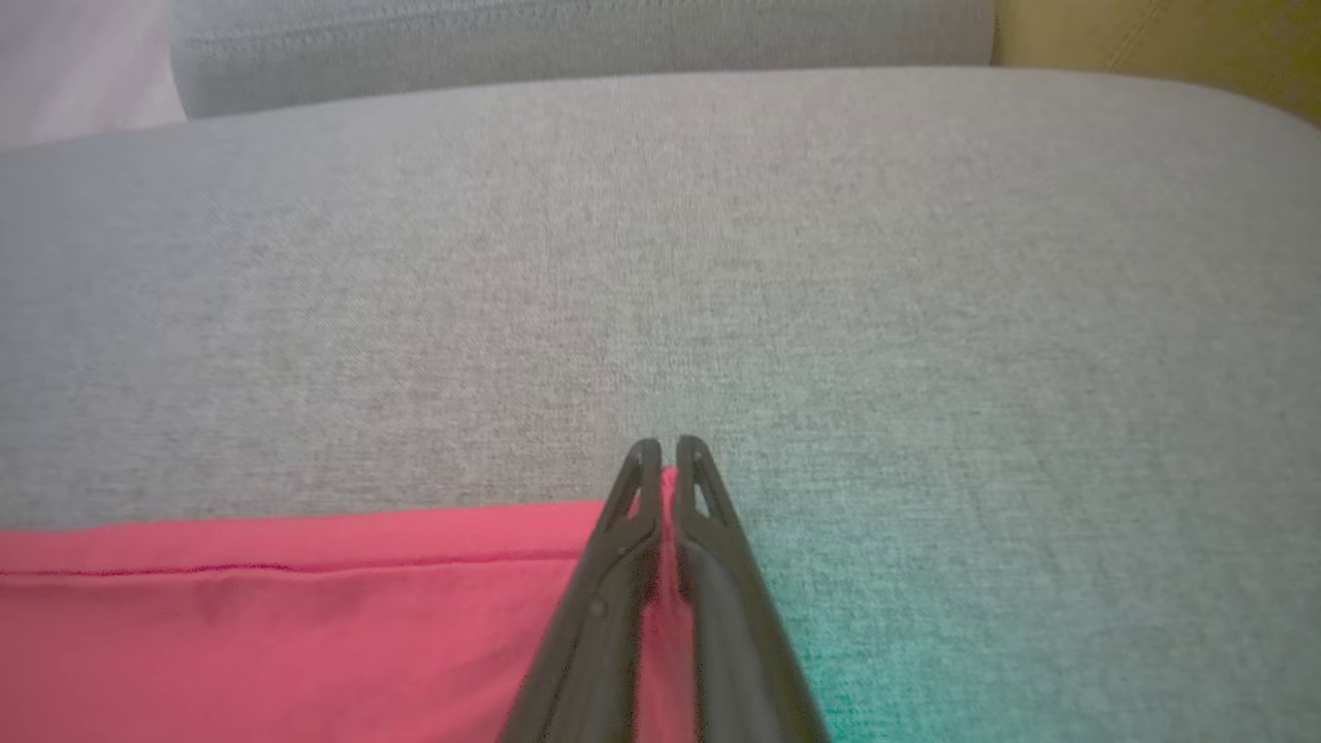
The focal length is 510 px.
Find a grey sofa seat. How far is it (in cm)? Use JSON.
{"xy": [268, 55], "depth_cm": 28.6}
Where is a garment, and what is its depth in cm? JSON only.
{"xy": [342, 627], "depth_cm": 10.0}
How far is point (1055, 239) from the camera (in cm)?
15.0
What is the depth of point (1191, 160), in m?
0.171
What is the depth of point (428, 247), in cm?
15.0
